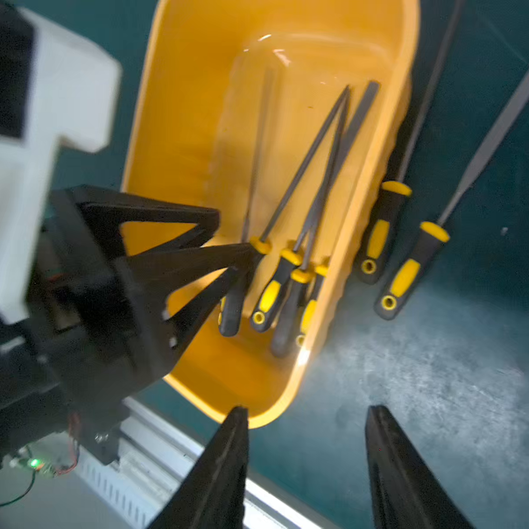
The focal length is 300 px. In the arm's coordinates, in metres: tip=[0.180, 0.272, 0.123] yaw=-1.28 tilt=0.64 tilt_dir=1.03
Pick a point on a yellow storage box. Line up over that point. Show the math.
Yellow storage box: pixel (329, 45)
Spot straight below the gripper: (371, 342)
Gap right in the image ~ -0.031 m
Gap up in the image ~ 0.193 m
Image right, in the arm's axes = (cos(yaw), sin(yaw)) = (cos(-1.28), sin(-1.28)) = (0.287, -0.958)
Image up, in the arm's axes = (-sin(yaw), cos(yaw)) = (0.958, 0.287)
Move = gap right * image right + gap up * image up = -0.031 * (0.287, -0.958) + 0.193 * (0.958, 0.287) = (0.176, 0.085) m
Goal = tip + move = (0.180, 0.272) + (0.176, 0.085) = (0.356, 0.357) m
Length of the move = sqrt(0.176**2 + 0.085**2) = 0.195 m
Lined up to begin with (within 0.02 m)? 0.195 >= 0.02, so no
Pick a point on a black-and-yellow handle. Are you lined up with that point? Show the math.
Black-and-yellow handle: pixel (431, 239)
Spot straight below the gripper: (371, 342)
Gap right in the image ~ 0.037 m
Gap up in the image ~ 0.064 m
Image right, in the arm's axes = (cos(yaw), sin(yaw)) = (cos(-1.28), sin(-1.28)) = (0.287, -0.958)
Image up, in the arm's axes = (-sin(yaw), cos(yaw)) = (0.958, 0.287)
Move = gap right * image right + gap up * image up = 0.037 * (0.287, -0.958) + 0.064 * (0.958, 0.287) = (0.072, -0.017) m
Goal = tip + move = (0.180, 0.272) + (0.072, -0.017) = (0.252, 0.255) m
Length of the move = sqrt(0.072**2 + (-0.017)**2) = 0.074 m
Lined up (within 0.02 m)? 0.074 >= 0.02, so no
